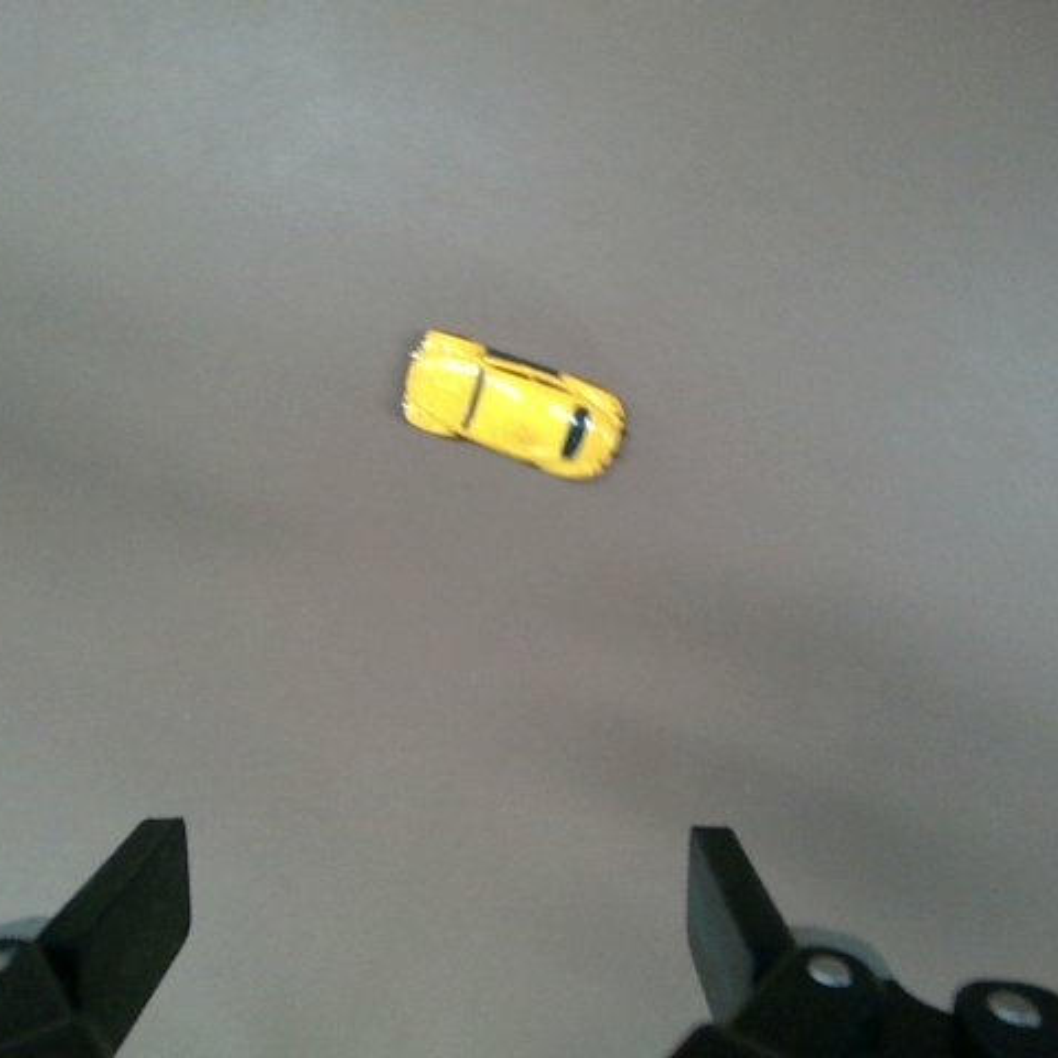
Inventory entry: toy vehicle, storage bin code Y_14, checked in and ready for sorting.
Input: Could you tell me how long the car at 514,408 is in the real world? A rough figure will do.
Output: Roughly 107 mm.
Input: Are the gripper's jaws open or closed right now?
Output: The gripper is open, with a wide gap between its jaws.
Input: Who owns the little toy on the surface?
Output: The photo can't tell me who owns it.
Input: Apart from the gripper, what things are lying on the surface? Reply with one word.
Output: Car
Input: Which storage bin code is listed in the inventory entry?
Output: Bin code Y_14
